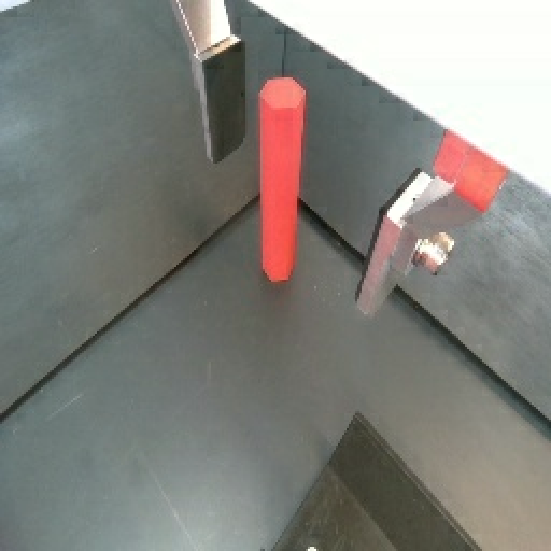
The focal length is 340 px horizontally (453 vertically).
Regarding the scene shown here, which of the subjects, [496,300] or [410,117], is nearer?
[496,300]

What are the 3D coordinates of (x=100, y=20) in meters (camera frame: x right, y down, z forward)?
(-0.154, -0.176, 0.304)

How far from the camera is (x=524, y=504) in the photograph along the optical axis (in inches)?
10.03

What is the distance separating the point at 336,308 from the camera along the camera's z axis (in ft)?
1.10

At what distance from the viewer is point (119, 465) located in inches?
10.49

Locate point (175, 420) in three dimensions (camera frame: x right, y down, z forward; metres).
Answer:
(-0.079, 0.090, 0.283)

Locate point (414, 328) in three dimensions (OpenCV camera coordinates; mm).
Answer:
(141, 37, 325)

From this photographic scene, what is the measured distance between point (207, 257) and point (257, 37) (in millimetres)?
201

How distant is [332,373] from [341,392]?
1.5cm

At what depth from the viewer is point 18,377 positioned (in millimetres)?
281

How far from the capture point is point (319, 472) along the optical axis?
26.6cm

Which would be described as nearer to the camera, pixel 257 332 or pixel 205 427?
pixel 205 427

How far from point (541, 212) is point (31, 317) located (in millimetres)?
436

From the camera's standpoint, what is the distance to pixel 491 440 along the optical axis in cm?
27.7

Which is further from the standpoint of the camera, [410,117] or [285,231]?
[410,117]

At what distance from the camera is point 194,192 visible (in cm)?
35.6

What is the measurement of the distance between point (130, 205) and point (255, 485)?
0.725 ft

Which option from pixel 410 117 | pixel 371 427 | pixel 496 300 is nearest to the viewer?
pixel 371 427

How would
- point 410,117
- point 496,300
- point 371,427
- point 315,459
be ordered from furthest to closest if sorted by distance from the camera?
point 410,117
point 496,300
point 315,459
point 371,427

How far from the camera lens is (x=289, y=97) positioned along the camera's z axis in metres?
0.23

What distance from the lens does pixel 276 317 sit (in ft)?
1.08

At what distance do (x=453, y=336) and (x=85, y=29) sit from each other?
39.6cm

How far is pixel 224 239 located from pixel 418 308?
209mm
